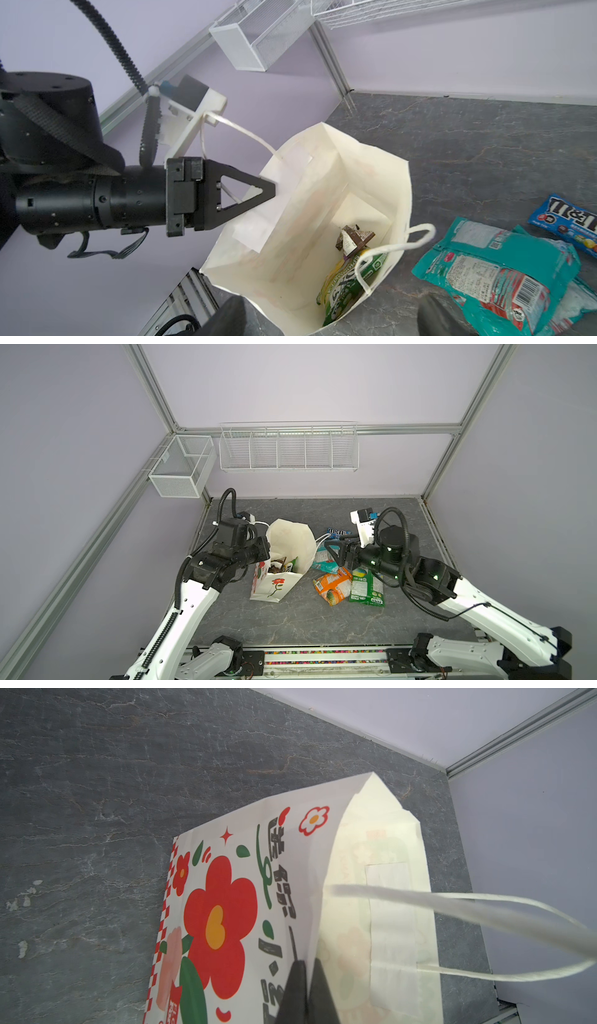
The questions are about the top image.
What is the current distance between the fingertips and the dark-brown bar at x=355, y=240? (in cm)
The dark-brown bar at x=355, y=240 sits 32.3 cm from the gripper's fingertips.
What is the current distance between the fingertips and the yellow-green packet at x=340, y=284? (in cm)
The yellow-green packet at x=340, y=284 sits 28.7 cm from the gripper's fingertips.
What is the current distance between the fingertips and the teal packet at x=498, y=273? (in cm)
The teal packet at x=498, y=273 sits 31.0 cm from the gripper's fingertips.
